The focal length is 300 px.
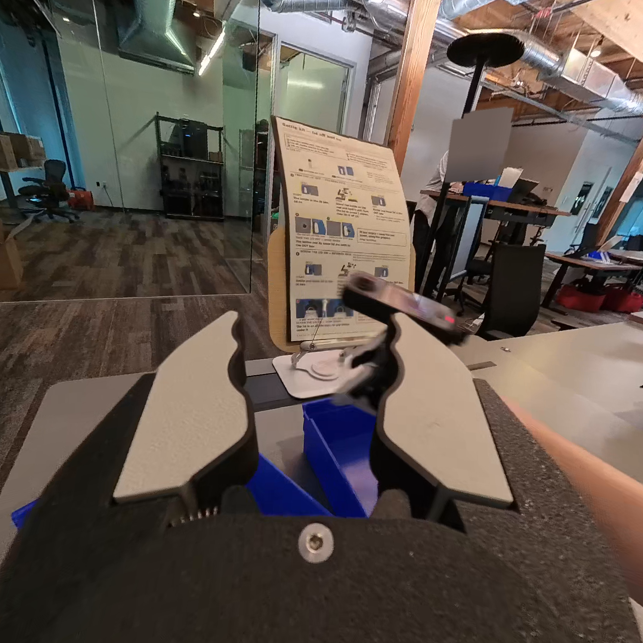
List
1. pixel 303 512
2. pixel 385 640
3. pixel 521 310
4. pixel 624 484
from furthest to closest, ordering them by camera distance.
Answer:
pixel 521 310 > pixel 303 512 > pixel 624 484 > pixel 385 640

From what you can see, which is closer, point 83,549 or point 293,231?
point 83,549

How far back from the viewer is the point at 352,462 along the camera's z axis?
1.674 ft

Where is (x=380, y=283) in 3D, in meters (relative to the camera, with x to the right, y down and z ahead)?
(0.060, -0.040, 0.312)

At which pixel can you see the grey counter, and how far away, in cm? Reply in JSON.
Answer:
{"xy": [566, 369], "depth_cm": 102.7}

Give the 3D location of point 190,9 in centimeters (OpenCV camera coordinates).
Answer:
(-188.6, -448.3, 446.2)

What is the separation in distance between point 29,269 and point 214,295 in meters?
1.775

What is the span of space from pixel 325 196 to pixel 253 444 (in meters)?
0.583

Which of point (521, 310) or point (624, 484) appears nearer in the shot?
point (624, 484)

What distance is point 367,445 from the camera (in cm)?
55.0

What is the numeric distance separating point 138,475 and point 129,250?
470.2 centimetres

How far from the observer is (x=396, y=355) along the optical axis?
0.329 feet

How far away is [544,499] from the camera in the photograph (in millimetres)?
60

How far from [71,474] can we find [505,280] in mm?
1780

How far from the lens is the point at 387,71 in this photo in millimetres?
3944

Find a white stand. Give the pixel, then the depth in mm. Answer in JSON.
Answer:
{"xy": [310, 377], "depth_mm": 707}

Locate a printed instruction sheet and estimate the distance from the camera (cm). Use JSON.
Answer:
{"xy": [343, 225], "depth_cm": 59.9}

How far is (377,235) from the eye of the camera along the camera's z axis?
63.5 centimetres

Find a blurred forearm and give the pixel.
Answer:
(601, 517)

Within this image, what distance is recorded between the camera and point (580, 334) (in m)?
1.367

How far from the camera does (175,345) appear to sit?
204.7 centimetres
